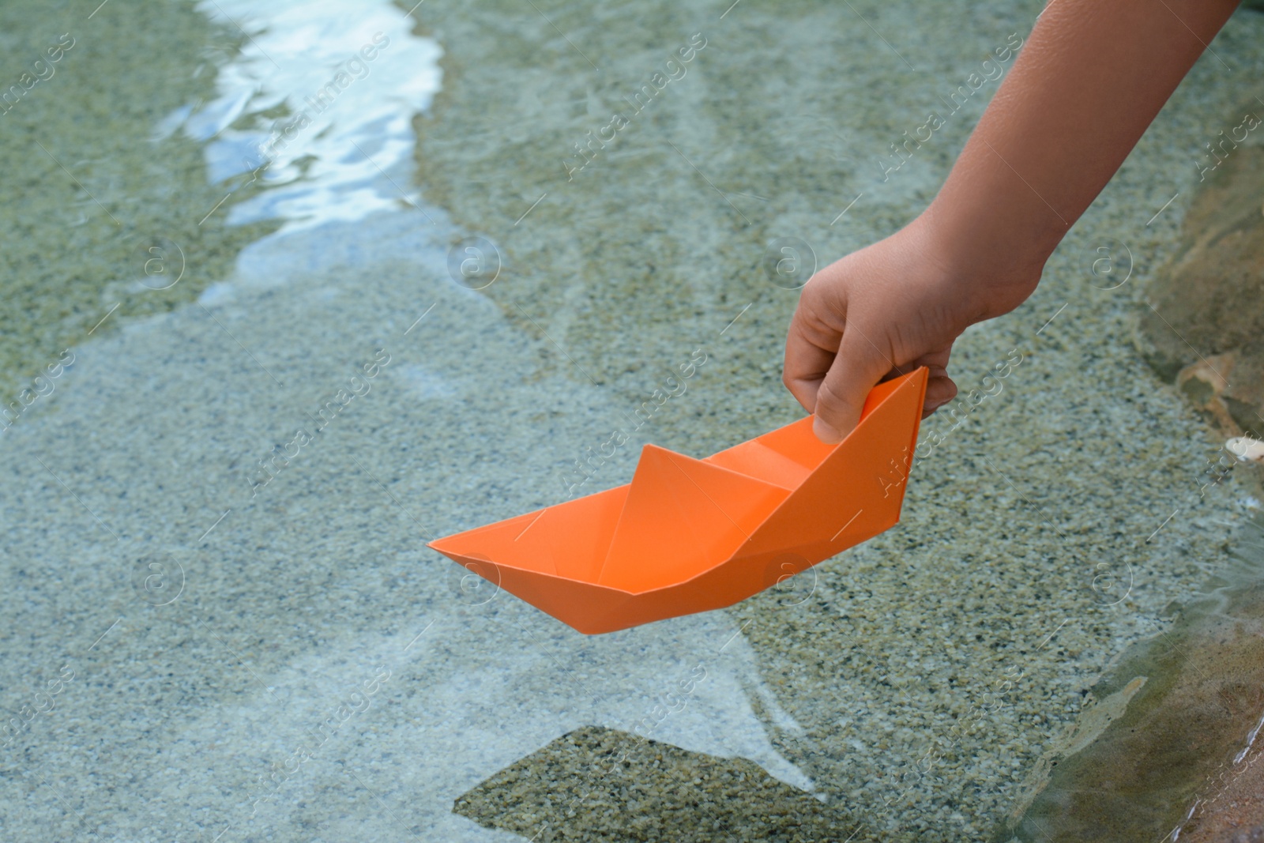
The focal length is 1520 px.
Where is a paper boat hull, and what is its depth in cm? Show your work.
Location: (707, 521)
Edge pixels: (490, 581), (912, 457)
Size in the image = sqrt((912 - 490)^2 + (581 - 457)^2) = 440 px
True size: about 15.5 cm
Distance from the camera = focal length * true size / size in the image = 1520 * 15.5 / 440 = 53.5 cm
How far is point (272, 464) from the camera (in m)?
0.699
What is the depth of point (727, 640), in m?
0.601
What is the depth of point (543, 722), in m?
0.571
